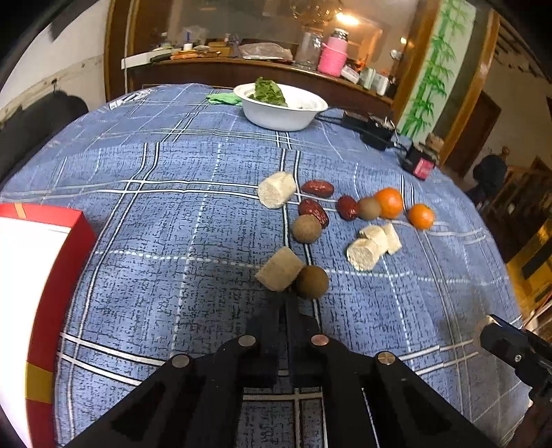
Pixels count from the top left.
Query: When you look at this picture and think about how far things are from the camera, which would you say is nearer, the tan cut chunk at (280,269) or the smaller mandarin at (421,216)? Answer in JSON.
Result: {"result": "tan cut chunk"}
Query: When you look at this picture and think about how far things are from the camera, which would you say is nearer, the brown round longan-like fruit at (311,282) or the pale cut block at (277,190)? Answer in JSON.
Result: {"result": "brown round longan-like fruit"}
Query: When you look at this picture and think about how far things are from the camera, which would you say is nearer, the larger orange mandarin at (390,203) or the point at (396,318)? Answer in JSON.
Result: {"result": "point at (396,318)"}
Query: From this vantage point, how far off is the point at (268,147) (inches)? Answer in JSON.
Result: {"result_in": 8.2}
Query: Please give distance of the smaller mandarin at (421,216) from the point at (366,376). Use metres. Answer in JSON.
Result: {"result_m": 0.205}
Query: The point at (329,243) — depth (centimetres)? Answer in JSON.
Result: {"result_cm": 16.9}
